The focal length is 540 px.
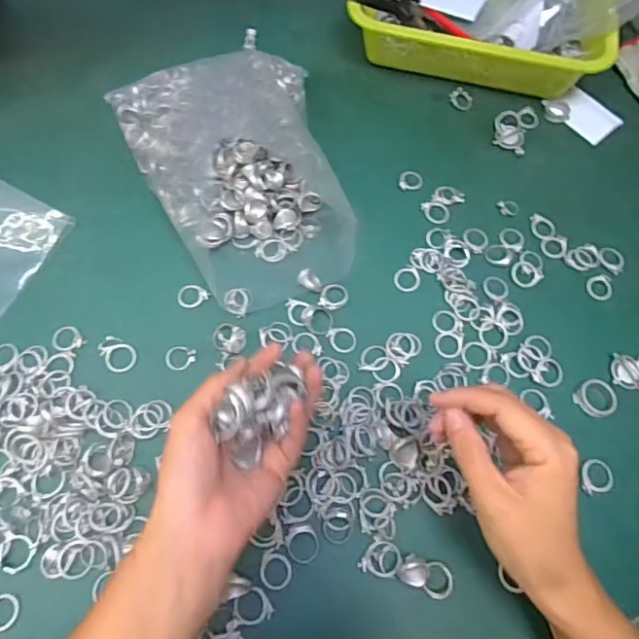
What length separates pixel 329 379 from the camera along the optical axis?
434 mm

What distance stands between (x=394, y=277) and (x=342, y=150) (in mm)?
151

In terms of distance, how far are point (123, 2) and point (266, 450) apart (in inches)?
21.67

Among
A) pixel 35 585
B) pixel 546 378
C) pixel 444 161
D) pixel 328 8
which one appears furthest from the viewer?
pixel 328 8

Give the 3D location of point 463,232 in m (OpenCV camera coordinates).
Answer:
(0.134, -0.082, 0.498)

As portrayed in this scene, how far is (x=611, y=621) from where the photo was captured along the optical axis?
0.999ft

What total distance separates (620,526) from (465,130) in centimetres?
37.6

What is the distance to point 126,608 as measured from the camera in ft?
0.955

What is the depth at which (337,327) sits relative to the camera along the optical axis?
456 millimetres

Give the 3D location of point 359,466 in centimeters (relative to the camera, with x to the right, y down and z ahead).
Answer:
(2.9, 10.5, 40.7)

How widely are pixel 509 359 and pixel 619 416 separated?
9.1cm

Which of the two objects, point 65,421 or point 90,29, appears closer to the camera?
point 65,421

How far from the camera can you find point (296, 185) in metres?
0.484

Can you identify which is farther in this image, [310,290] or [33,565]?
[310,290]

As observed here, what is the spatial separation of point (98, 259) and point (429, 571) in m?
0.366

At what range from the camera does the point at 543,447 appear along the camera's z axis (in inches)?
11.73

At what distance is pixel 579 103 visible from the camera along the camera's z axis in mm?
570

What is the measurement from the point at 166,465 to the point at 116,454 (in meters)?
0.110

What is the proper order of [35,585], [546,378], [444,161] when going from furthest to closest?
[444,161] > [546,378] > [35,585]

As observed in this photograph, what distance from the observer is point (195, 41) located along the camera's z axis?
1.901 feet

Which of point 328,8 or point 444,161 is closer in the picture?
point 444,161

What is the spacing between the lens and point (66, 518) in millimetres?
386

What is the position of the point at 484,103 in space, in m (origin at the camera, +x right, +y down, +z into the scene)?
(0.179, -0.234, 0.565)
